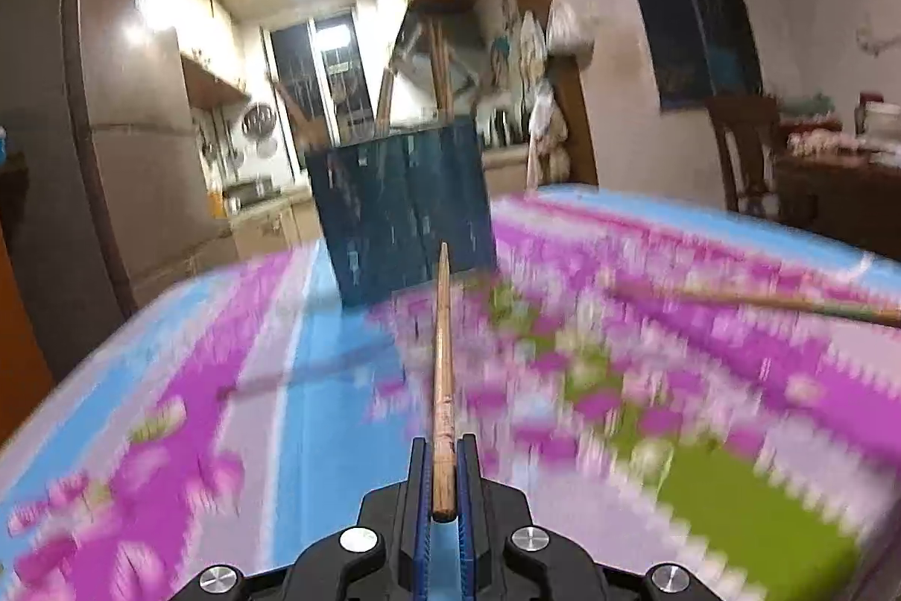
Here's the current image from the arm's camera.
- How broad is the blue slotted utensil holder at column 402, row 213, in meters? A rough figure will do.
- It measures about 0.14 m.
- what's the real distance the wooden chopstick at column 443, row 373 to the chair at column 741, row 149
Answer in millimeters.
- About 2089 mm.
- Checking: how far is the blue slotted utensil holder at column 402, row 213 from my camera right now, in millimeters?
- About 359 mm.
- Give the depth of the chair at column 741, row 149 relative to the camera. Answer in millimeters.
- It's roughly 1581 mm from the lens.
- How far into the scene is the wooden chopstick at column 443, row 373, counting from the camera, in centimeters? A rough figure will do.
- Somewhere near 16 cm.
